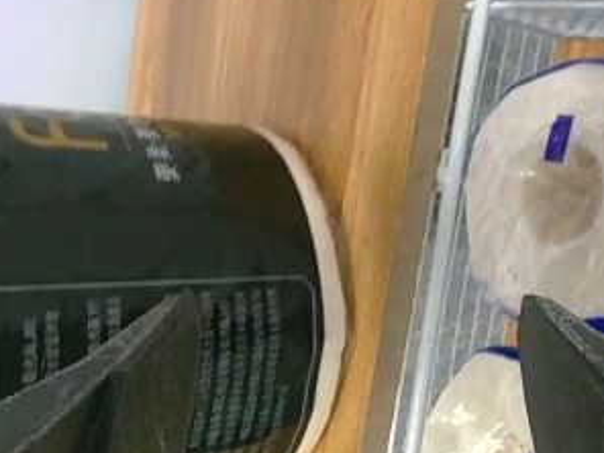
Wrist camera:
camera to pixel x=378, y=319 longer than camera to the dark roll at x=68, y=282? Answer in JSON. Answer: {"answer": true}
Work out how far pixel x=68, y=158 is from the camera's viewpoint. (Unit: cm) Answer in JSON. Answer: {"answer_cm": 16.9}
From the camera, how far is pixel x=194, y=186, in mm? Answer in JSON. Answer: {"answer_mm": 179}
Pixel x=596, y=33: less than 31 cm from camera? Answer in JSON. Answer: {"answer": false}
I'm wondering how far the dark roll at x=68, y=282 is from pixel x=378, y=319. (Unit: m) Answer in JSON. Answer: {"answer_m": 0.067}
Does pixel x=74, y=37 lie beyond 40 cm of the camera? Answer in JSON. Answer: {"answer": true}
